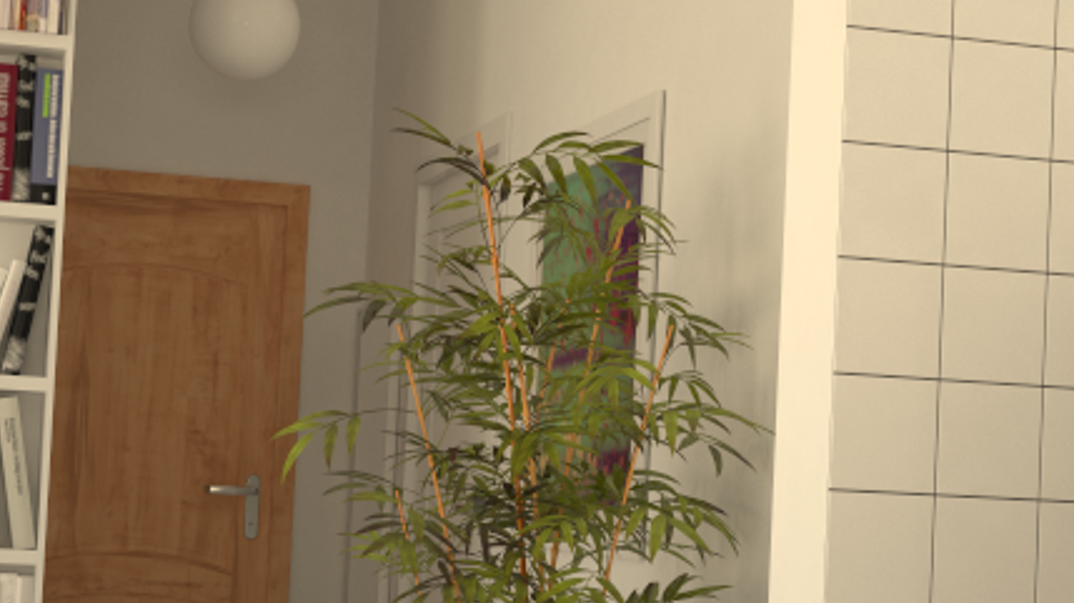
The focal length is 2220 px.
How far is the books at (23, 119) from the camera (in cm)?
469.0
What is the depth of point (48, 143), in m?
4.673
